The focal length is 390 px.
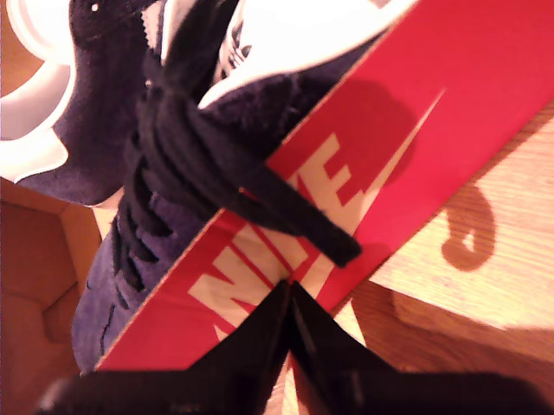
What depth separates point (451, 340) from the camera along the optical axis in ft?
0.454

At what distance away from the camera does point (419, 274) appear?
0.151 metres

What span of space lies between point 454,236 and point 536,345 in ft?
0.141

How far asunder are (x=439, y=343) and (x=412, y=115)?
0.083 meters

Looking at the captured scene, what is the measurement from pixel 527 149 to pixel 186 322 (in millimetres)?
129

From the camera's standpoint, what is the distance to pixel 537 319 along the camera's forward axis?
12.5 centimetres

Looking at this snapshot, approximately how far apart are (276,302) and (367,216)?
41 mm

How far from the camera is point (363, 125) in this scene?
0.101 m

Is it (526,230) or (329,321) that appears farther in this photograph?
(526,230)

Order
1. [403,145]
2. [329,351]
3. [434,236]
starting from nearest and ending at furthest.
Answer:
[329,351] → [403,145] → [434,236]

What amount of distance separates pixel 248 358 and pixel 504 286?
9.6 cm

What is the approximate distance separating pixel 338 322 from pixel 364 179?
0.076 metres

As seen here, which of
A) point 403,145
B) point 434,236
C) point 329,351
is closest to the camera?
point 329,351

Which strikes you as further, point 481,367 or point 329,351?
point 481,367

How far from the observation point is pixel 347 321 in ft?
0.534

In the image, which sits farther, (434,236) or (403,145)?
(434,236)

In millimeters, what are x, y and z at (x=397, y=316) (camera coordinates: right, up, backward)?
(44, -42, -151)

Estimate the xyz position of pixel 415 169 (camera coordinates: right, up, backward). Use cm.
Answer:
(4.2, 1.2, -12.3)

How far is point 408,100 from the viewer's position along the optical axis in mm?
102

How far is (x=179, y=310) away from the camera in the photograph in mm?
111

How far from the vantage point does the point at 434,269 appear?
14.8 cm

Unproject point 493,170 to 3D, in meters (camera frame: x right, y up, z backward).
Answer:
(0.077, 0.013, -0.145)

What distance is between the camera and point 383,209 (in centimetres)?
13.0
